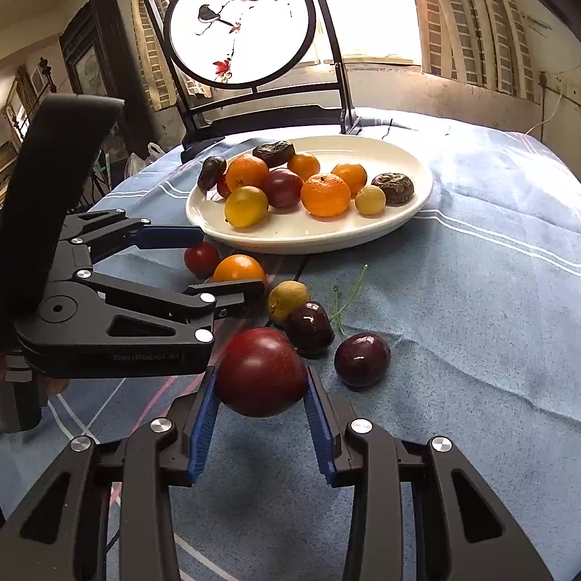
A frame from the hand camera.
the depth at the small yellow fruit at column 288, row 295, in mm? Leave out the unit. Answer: 162
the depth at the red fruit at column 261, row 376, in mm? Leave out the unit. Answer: 100
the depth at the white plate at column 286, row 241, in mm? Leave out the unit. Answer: 179
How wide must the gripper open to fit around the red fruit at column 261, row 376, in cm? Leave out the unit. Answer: 3.6
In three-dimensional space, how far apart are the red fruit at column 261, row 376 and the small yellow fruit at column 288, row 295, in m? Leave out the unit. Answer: 0.072
